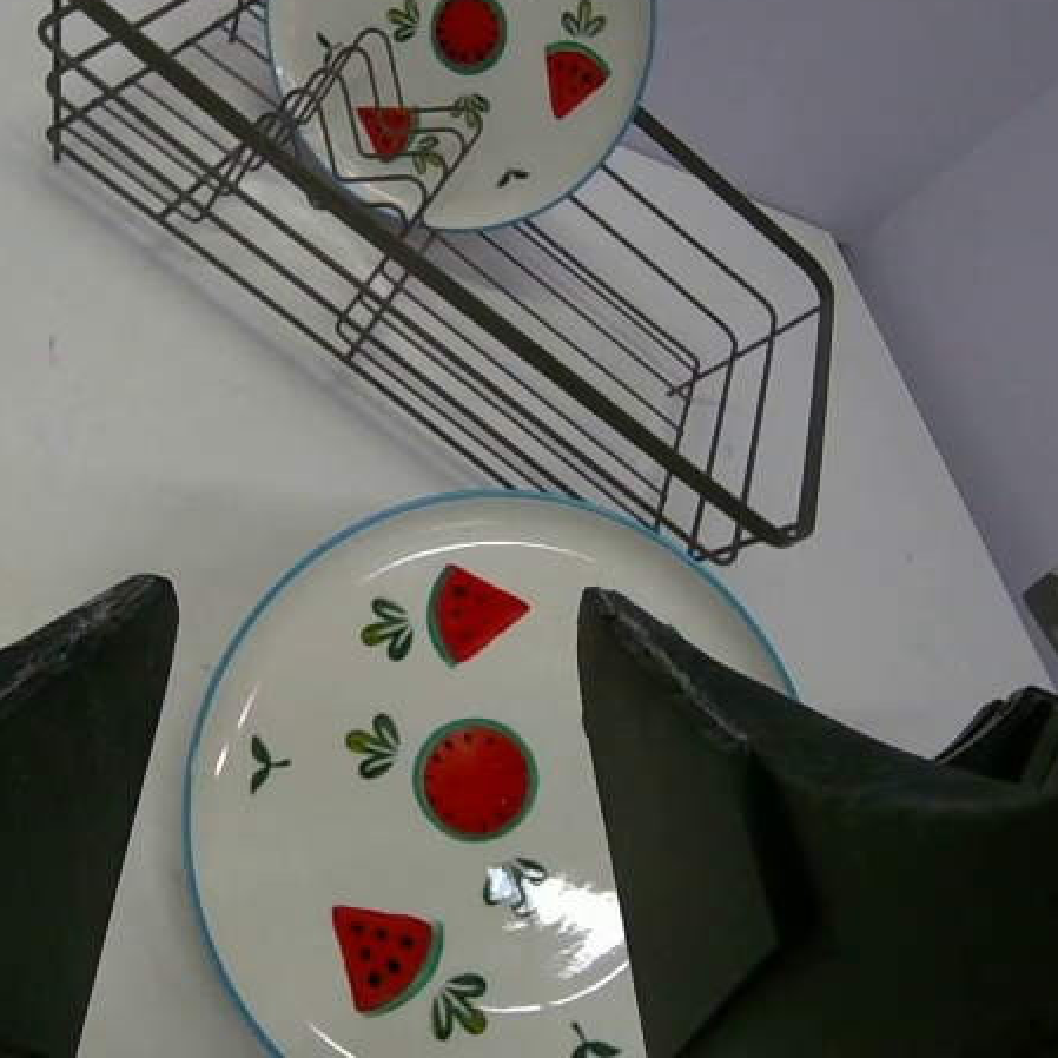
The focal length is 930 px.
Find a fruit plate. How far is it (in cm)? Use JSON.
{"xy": [514, 27], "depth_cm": 47.7}
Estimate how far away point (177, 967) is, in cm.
29.3
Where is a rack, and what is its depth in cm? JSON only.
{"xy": [599, 352], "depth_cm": 59.6}
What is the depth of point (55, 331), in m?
0.393
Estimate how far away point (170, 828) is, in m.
0.312
